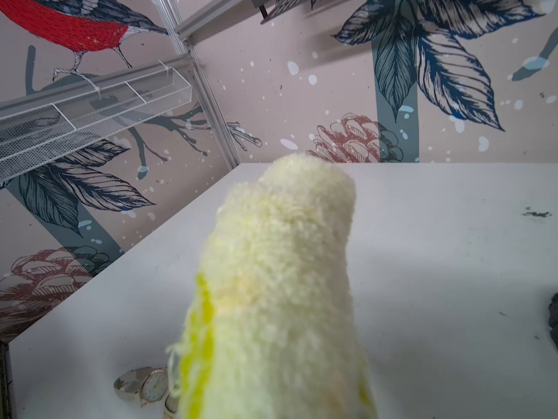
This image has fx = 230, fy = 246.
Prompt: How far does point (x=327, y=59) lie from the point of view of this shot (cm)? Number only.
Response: 54.7

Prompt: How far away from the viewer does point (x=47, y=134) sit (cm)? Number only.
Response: 51.3

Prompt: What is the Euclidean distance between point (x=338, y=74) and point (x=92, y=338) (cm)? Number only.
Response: 70.6

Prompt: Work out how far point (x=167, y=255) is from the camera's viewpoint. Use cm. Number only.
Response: 55.7

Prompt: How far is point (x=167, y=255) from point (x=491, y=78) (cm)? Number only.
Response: 72.9

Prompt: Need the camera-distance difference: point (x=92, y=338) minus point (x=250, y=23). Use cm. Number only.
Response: -17.8

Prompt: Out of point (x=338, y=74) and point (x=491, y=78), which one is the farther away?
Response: point (x=338, y=74)

